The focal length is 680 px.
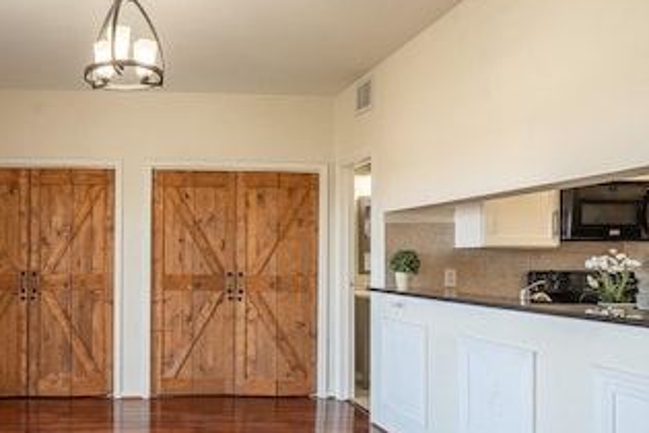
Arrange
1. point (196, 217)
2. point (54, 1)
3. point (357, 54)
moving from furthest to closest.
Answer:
point (196, 217) → point (357, 54) → point (54, 1)

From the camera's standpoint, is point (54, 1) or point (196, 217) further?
point (196, 217)

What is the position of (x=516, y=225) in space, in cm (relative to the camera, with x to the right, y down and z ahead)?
(126, 8, 484)

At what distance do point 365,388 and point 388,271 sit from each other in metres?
1.92

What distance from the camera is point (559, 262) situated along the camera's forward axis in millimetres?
5432

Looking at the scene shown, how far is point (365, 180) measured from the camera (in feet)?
22.9

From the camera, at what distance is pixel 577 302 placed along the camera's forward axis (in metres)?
5.37

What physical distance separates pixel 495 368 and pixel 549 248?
1.92 m

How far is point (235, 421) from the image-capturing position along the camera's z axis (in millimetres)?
5138

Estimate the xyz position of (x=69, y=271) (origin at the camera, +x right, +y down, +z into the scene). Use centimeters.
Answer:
(-228, 48, 582)

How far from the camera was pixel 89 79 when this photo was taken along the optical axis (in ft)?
10.9

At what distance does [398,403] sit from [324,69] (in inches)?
102

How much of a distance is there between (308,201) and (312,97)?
36.9 inches

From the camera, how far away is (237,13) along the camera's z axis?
421cm

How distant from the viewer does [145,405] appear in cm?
557

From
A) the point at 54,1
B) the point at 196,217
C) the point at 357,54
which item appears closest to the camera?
the point at 54,1

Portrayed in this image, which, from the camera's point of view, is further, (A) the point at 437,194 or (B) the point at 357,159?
(B) the point at 357,159

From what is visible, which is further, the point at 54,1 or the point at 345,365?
the point at 345,365

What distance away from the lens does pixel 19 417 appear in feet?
16.3

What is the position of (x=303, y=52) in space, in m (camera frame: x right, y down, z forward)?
(-0.17, -1.16, 5.05)

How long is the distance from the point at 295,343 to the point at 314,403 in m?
0.57

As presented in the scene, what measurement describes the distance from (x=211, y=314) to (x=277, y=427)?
1451mm

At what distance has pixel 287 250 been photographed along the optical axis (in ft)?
20.6
